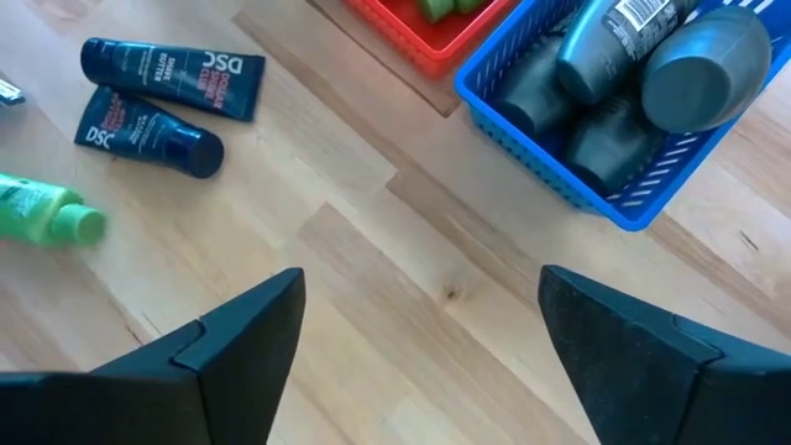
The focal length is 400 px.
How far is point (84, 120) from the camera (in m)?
0.259
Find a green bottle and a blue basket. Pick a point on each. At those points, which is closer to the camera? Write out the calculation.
Green bottle: at (47, 220), depth ~ 23.6 cm
Blue basket: at (630, 208), depth ~ 19.5 cm
Depths: 19.5 < 23.6
Answer: blue basket
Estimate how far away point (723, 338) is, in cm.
6.9
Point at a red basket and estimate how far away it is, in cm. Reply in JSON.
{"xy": [408, 31], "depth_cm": 19.9}
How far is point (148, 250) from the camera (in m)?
0.251
